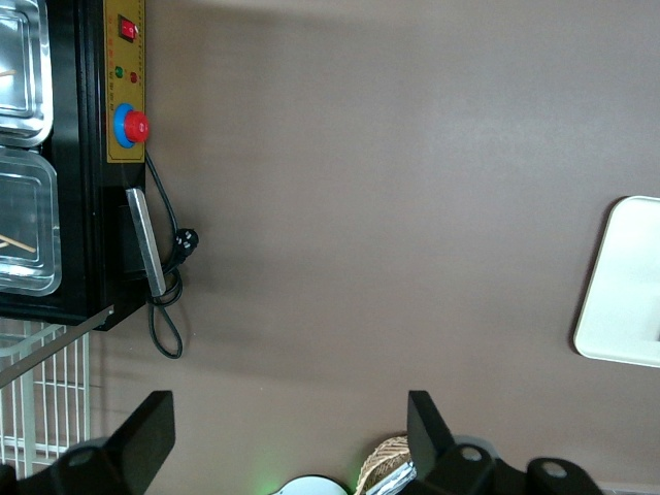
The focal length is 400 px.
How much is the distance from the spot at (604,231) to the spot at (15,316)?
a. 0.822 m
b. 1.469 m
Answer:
a. 0.822 m
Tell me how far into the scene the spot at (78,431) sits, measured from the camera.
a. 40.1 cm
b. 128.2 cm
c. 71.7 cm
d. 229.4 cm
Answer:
c. 71.7 cm
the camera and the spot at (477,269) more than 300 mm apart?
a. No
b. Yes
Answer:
b. Yes
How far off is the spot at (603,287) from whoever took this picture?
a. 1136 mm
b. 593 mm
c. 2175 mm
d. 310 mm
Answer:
b. 593 mm
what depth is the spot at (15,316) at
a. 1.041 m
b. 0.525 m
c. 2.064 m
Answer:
b. 0.525 m
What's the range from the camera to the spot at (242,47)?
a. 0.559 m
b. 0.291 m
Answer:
a. 0.559 m
